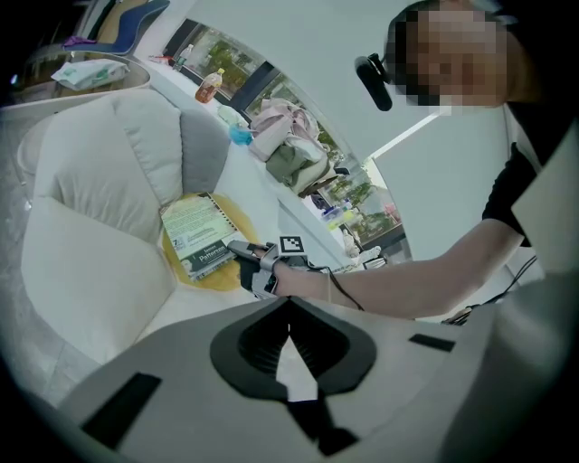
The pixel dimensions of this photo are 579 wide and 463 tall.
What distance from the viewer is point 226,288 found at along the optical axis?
0.366 metres

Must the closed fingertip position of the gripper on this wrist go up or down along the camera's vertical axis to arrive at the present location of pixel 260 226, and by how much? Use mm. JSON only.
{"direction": "up", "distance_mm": 74}

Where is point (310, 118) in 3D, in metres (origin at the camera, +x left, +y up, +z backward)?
(-0.107, 0.585, -0.584)

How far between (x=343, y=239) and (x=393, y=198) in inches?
20.03

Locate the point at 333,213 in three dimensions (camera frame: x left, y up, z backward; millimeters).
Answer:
(-282, 112, -863)

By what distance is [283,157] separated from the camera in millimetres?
613

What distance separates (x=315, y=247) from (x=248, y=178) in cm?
66.9

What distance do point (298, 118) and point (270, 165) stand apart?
0.919ft

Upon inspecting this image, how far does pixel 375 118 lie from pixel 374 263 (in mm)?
1213

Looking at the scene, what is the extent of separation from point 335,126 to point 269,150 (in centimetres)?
42.4

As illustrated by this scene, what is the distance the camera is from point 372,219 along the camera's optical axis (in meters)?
1.356

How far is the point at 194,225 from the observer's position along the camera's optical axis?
347 millimetres

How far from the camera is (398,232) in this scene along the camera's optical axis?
1134mm

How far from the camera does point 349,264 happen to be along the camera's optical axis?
1070mm

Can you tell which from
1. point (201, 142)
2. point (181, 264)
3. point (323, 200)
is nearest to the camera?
point (181, 264)

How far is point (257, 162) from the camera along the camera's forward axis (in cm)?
64.6

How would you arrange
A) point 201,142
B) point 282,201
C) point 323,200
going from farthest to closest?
point 323,200
point 282,201
point 201,142

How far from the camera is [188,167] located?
40.7 cm

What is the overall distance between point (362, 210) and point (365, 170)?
0.428 meters

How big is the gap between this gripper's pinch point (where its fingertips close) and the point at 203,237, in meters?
0.329

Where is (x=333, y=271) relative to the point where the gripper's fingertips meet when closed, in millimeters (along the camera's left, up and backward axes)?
(-377, -309, -1046)

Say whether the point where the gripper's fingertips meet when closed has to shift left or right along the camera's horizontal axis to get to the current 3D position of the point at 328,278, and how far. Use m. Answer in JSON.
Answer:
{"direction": "right", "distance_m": 0.066}

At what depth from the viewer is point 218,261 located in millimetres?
300

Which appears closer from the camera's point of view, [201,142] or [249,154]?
[201,142]

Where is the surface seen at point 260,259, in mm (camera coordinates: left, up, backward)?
(66, -64, -293)

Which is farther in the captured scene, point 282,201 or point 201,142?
point 282,201

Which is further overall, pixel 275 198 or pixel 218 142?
pixel 275 198
